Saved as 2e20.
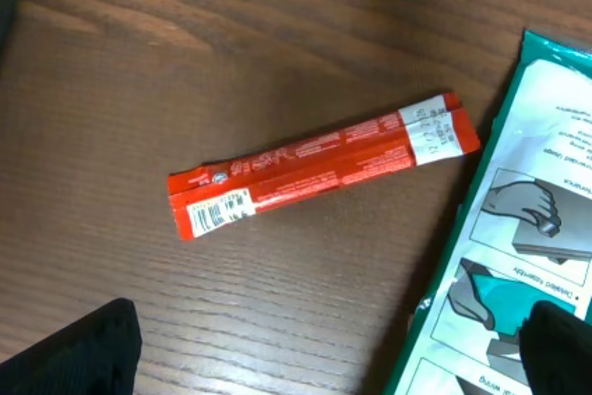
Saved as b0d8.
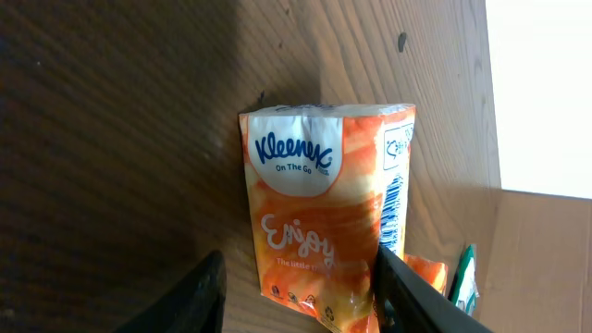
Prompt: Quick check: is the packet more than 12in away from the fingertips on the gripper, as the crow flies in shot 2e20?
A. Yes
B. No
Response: B

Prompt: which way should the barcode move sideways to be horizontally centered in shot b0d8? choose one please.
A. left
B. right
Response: A

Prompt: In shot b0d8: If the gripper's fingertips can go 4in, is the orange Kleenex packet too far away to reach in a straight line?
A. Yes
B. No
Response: B

